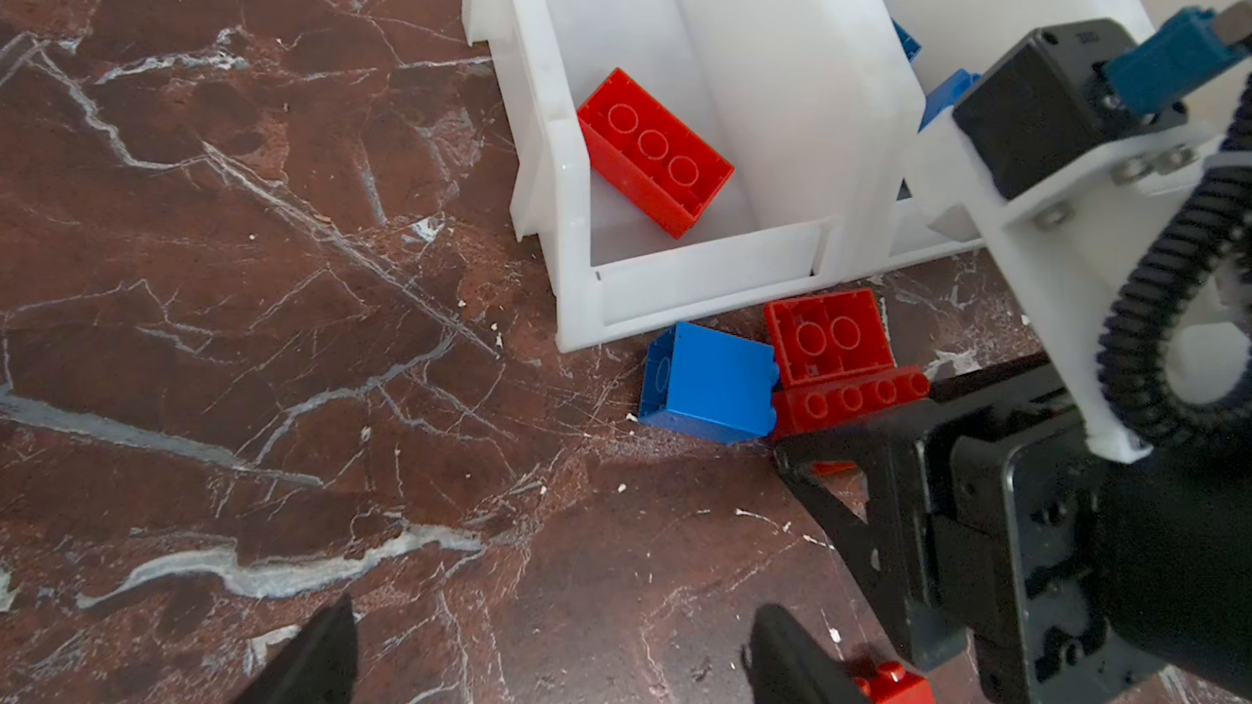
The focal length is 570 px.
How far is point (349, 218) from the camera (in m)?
0.228
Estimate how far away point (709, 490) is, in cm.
22.5
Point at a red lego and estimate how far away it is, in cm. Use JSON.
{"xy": [652, 159], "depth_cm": 23.0}
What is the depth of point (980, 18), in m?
0.265
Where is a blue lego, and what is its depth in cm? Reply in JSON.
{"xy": [708, 372], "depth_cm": 20.4}
